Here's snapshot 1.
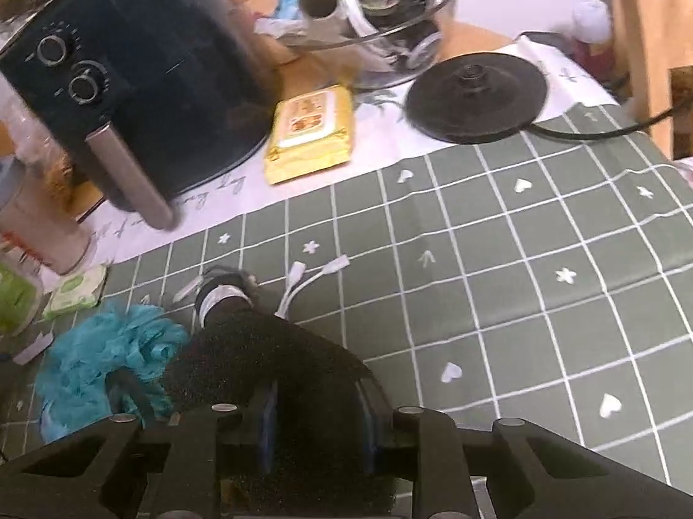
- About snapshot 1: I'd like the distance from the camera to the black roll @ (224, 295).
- 13.9 inches
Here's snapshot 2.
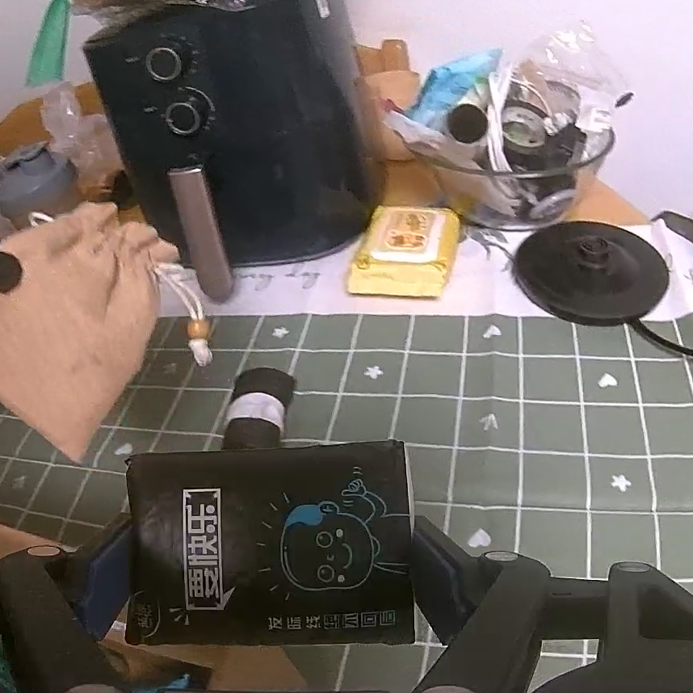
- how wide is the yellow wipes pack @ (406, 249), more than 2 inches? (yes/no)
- yes
